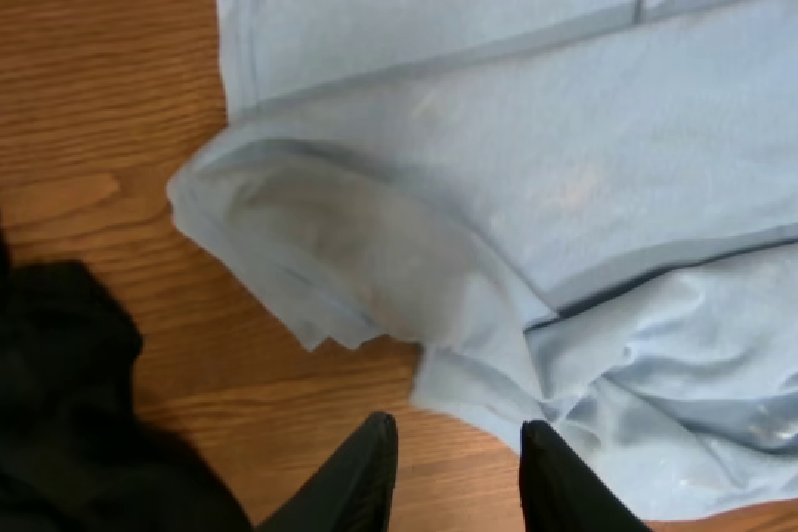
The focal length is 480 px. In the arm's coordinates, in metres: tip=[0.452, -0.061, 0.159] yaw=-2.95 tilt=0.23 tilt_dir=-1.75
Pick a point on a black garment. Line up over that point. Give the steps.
Black garment: pixel (90, 473)
Spot straight below the gripper: (434, 259)
Error right in the picture: about -0.169 m
Error up in the picture: about -0.102 m
Picture right, in the arm's axes = (cos(yaw), sin(yaw)) = (cos(-2.95), sin(-2.95)) = (-0.982, -0.190)
Picture up, in the arm's axes = (-sin(yaw), cos(yaw)) = (0.190, -0.982)
Move = error right * picture right + error up * picture up = -0.169 * (-0.982, -0.190) + (-0.102) * (0.190, -0.982) = (0.147, 0.132) m
New position = tip + move = (0.452, -0.061) + (0.147, 0.132) = (0.599, 0.071) m
Distance to move = sqrt(0.147^2 + 0.132^2) = 0.198 m
Lined up before moving (within 0.02 m)? 0.198 >= 0.02, so no
